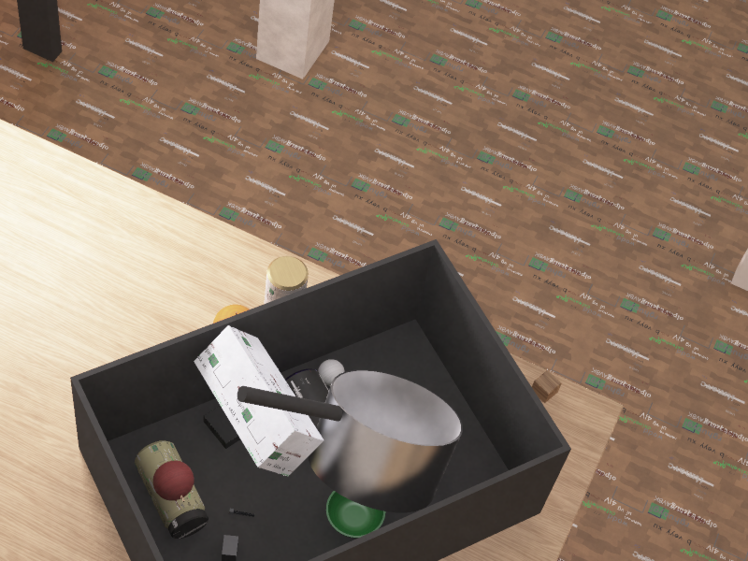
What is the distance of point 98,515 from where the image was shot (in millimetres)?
2208

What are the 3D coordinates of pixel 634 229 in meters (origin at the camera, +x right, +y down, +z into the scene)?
(0.664, -0.130, 3.752)

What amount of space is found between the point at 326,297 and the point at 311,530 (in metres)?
0.354

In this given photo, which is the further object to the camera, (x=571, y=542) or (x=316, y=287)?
(x=571, y=542)

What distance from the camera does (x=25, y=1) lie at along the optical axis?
145.39 inches

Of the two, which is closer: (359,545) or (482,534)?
(359,545)

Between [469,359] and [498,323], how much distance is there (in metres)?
1.247

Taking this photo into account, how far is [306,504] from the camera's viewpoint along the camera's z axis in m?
2.253

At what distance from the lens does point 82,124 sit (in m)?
3.742

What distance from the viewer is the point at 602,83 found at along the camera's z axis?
4018mm

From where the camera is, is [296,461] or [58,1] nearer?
[296,461]

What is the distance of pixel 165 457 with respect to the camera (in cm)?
219.9

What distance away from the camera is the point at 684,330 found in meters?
3.597

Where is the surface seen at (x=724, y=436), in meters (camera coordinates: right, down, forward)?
(0.819, 0.364, 3.444)

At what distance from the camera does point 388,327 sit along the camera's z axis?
7.993 ft

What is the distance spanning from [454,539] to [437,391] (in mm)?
289

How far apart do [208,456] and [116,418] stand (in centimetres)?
15.7
